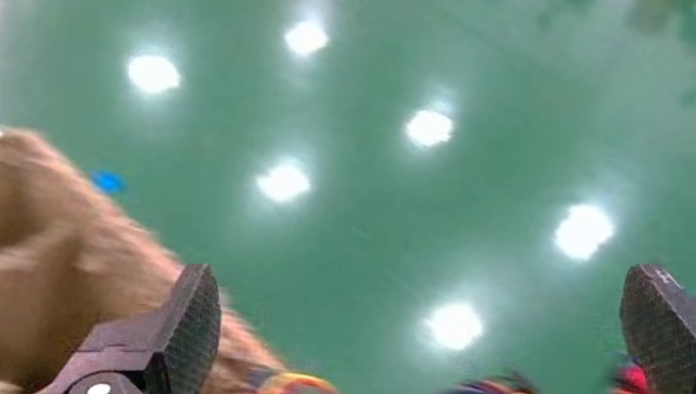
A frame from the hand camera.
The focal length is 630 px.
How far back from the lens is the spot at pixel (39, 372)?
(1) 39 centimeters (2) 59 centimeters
1
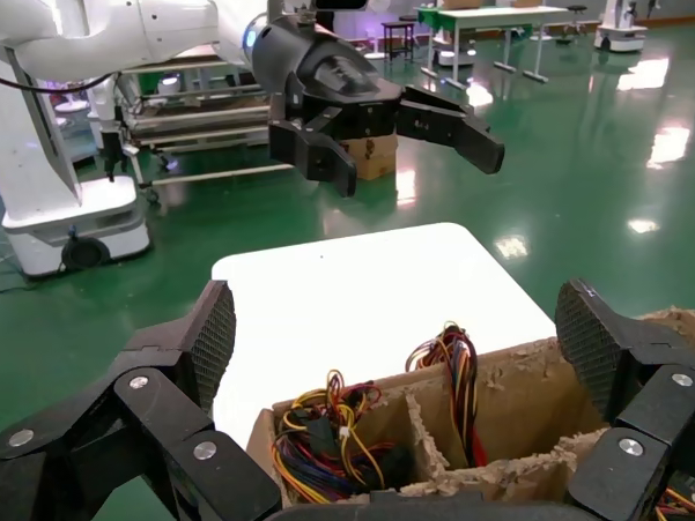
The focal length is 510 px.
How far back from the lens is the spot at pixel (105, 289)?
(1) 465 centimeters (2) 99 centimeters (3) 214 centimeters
3
